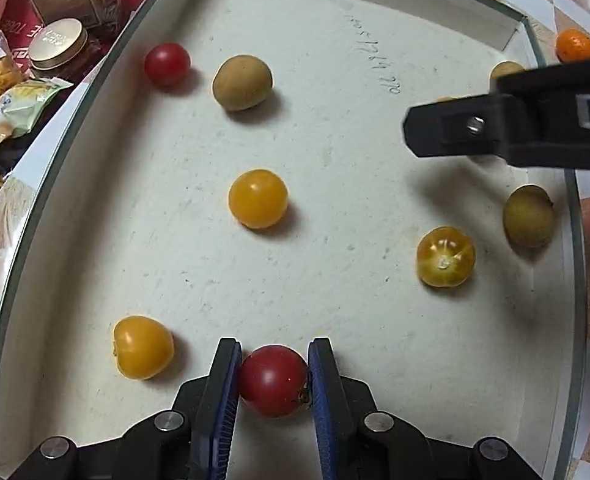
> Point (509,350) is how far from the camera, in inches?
~5.6 inches
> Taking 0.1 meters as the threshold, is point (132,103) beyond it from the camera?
yes
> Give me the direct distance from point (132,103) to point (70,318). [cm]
~9.6 centimeters
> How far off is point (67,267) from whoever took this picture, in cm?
~12.5 centimeters
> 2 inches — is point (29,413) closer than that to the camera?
no
